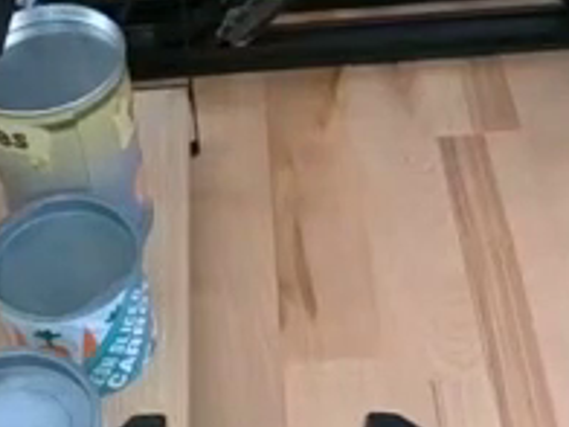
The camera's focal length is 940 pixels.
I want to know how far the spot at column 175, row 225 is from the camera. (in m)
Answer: Estimated at 0.445 m.
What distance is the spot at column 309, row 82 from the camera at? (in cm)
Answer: Estimated at 57.3 cm.
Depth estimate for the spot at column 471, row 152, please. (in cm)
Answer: That's 53.3 cm.
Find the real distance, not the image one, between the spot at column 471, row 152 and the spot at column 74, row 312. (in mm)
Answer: 269 mm
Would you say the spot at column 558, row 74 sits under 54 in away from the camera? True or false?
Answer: True
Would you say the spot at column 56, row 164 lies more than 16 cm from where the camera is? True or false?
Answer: True
